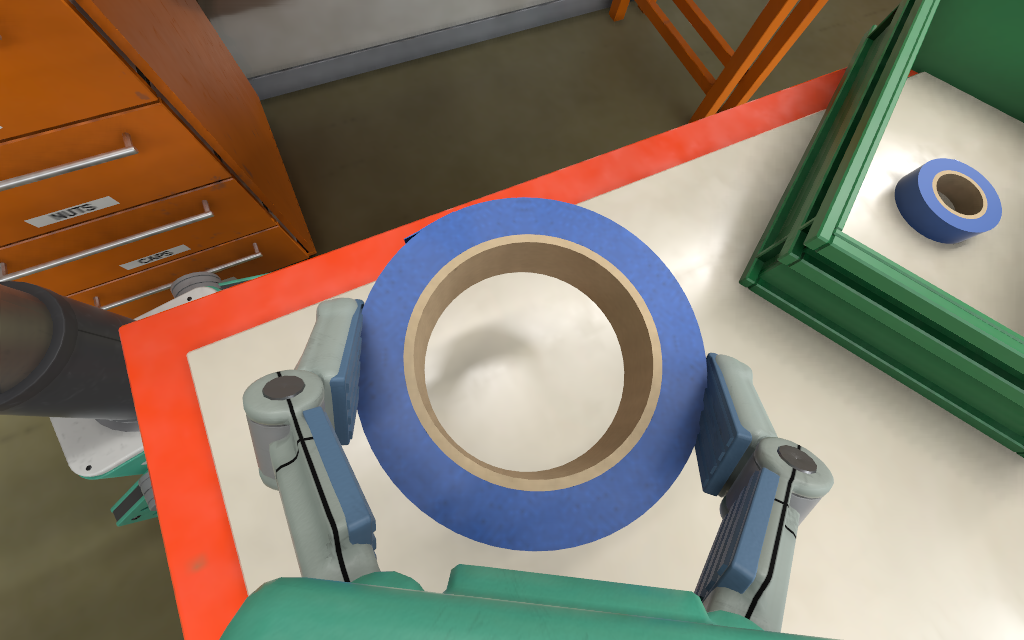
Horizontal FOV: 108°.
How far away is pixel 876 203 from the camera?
0.280 meters

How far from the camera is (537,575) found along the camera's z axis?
4.6cm

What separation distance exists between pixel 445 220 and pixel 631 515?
10.9cm

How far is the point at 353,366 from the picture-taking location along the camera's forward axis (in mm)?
96

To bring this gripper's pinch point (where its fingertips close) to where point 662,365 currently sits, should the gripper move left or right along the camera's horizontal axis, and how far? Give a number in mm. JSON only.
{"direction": "right", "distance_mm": 41}

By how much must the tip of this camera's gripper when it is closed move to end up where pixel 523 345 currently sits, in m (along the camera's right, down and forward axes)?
(-0.001, 0.002, 0.099)

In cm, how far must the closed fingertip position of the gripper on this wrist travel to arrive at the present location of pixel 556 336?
10.4

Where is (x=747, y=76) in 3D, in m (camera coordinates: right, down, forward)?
(0.841, -0.869, 1.335)

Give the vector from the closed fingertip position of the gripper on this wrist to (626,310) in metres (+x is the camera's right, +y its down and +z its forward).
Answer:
(0.034, -0.017, 0.008)

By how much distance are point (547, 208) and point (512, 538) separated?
0.345 feet

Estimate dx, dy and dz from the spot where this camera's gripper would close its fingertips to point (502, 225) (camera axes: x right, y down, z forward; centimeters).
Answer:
(-1.1, -4.6, 0.4)

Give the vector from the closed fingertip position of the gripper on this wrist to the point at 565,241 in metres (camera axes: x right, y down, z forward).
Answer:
(0.011, -0.041, 0.005)

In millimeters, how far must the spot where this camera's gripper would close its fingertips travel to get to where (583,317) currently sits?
115

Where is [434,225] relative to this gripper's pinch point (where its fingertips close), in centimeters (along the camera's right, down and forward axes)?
(-3.4, -4.5, 0.2)

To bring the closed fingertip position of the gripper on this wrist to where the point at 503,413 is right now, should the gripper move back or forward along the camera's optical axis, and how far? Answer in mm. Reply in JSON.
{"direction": "forward", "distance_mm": 87}

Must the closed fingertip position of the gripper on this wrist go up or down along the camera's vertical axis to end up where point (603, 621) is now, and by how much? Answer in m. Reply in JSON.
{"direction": "down", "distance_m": 0.018}

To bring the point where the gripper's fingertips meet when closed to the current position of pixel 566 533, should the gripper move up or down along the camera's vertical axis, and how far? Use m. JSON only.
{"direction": "down", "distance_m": 0.046}

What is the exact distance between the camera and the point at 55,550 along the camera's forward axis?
0.905 metres

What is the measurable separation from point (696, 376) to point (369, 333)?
10.4 cm

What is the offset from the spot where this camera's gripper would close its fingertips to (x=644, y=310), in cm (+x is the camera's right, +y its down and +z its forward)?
(3.7, -1.6, -0.1)
